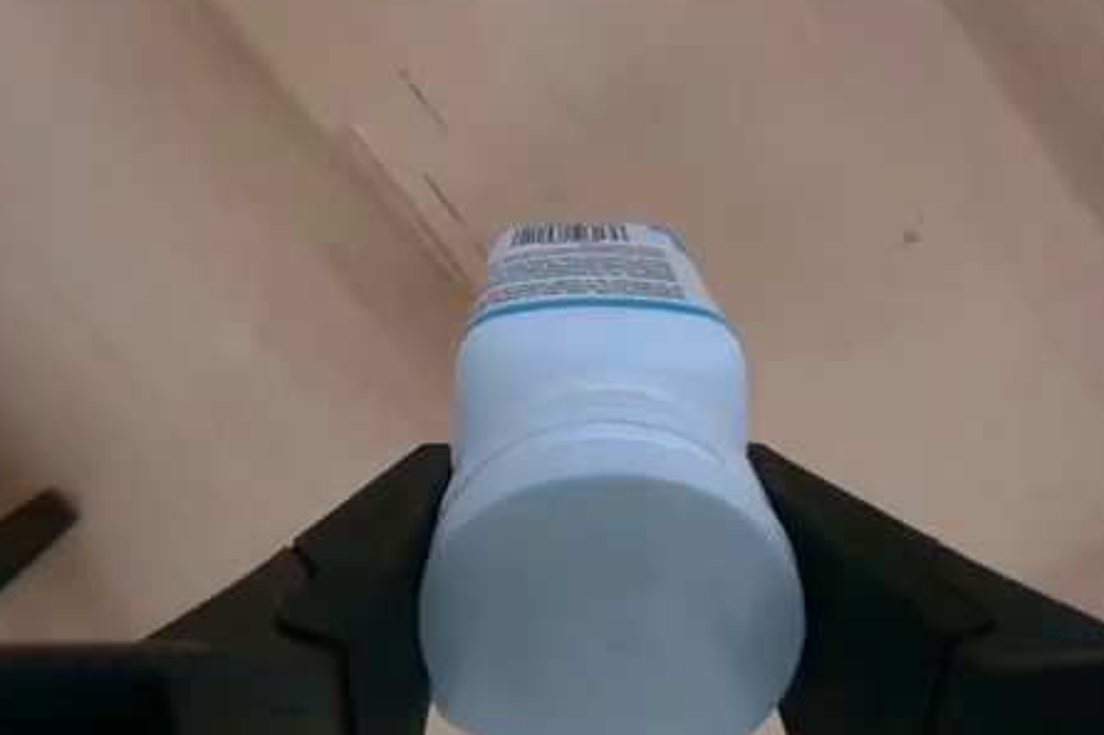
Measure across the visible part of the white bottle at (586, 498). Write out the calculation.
Real size ≈ 3.1 cm
Endpoints: (446, 498), (766, 498)
Size in pixels = 766 - 446 = 320 px
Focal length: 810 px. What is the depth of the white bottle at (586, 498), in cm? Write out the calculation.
Distance from the camera = focal length · real size / size in pixels = 810 · 3.1 / 320 = 7.8 cm
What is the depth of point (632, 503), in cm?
7.4
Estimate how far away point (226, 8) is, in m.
0.18
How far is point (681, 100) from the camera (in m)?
0.17
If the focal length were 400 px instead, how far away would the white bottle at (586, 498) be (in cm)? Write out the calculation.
Distance from the camera = focal length · real size / size in pixels = 400 · 3.1 / 320 = 3.9 cm
